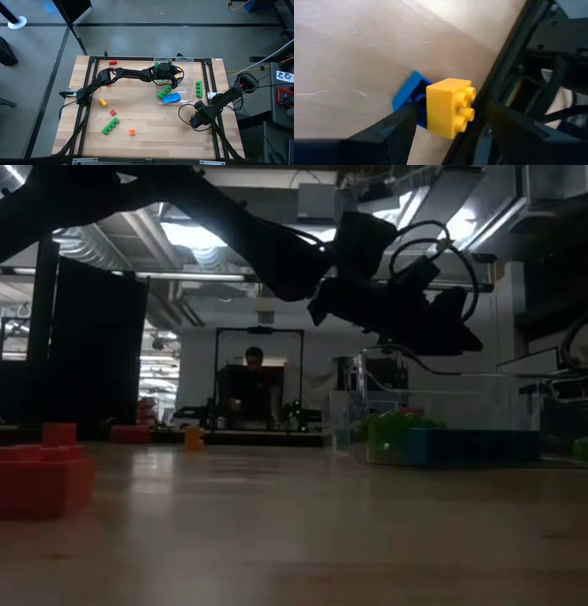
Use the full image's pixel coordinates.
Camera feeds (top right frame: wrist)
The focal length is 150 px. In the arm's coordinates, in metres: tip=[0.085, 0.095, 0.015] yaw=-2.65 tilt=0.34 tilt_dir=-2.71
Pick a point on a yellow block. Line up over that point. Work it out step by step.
Yellow block: pixel (450, 106)
Going straight down, the gripper lands at: (455, 108)
Error right in the image: about -0.012 m
Error up in the image: about 0.012 m
Image right, in the arm's axes = (cos(yaw), sin(yaw)) = (cos(-2.65), sin(-2.65)) = (-0.882, -0.472)
Image up, in the arm's axes = (-sin(yaw), cos(yaw)) = (0.472, -0.882)
Move = error right * image right + error up * image up = -0.012 * (-0.882, -0.472) + 0.012 * (0.472, -0.882) = (0.016, -0.005) m
Target = tip + move = (0.085, 0.095) + (0.016, -0.005) = (0.101, 0.090) m
Distance to move = sqrt(0.016^2 + (-0.005)^2) = 0.017 m
Lined up before moving (within 0.02 m)? 0.017 < 0.02, so yes
